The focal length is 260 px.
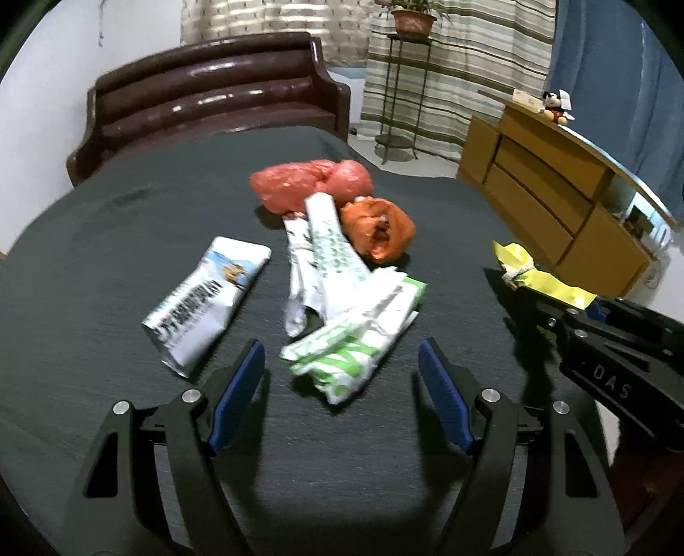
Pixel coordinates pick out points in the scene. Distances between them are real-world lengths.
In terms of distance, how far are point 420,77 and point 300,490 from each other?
2.14 m

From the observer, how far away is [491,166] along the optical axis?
1.24 meters

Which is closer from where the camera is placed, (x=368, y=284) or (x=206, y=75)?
(x=368, y=284)

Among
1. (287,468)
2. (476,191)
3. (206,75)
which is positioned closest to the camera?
(287,468)

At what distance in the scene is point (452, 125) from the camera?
5.457ft

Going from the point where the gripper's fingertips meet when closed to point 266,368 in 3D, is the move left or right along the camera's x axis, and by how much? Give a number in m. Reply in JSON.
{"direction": "left", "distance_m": 0.039}

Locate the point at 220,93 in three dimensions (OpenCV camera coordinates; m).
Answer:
(-0.875, -1.309, 1.410)

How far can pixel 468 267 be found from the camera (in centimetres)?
18.7

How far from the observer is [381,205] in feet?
0.53

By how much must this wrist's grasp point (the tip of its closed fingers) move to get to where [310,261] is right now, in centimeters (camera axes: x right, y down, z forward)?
(-2.0, -4.4, 3.1)

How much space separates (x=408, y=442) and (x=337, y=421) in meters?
0.04

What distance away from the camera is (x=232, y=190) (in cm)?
24.5

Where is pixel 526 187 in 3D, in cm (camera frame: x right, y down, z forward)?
(90.5, -43.7, 101.5)

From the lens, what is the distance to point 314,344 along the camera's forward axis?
0.11 metres

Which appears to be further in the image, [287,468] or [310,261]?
[310,261]

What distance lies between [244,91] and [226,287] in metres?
1.98

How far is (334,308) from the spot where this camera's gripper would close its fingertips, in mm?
21

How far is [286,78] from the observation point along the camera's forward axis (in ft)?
5.17

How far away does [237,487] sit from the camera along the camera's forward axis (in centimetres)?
8.3

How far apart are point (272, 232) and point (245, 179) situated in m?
0.11

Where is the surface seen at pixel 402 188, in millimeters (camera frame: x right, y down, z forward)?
(63, -92, 262)

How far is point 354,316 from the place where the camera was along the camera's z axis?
0.406 feet

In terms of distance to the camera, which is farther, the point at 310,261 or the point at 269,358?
the point at 310,261

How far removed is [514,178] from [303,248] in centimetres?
139.1

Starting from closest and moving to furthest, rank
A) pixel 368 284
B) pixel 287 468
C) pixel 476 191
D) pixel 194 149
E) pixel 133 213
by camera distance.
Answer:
pixel 287 468 → pixel 368 284 → pixel 133 213 → pixel 476 191 → pixel 194 149

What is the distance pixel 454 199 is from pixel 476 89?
6.086ft

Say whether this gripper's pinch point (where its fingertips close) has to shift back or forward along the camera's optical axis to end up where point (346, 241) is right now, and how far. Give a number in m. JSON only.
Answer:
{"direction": "forward", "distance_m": 0.044}
